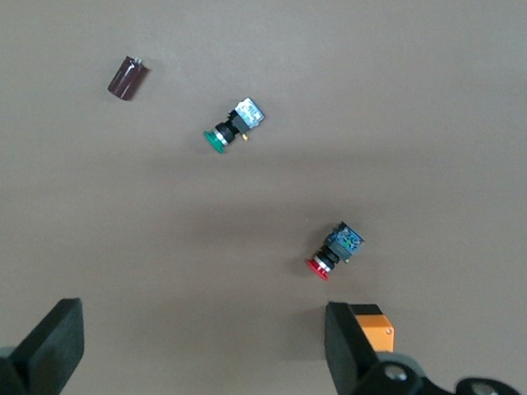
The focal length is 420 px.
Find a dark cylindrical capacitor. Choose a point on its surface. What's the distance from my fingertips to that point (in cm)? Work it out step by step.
Where the fingertips would meet: pixel (208, 310), depth ≈ 16.4 cm
Dark cylindrical capacitor: pixel (131, 72), depth ≈ 53.1 cm
Ahead = object depth − fingertip depth = 53.1 − 16.4 = 36.7 cm
Right of the fingertips ≈ -12.2 cm
Down from the fingertips ≈ -17.1 cm
Distance = √(ahead² + right² + down²) = √(36.7² + (-12.2)² + (-17.1)²) = 42.3 cm
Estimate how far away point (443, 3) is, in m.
0.54
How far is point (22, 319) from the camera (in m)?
0.61
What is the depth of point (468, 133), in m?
0.56
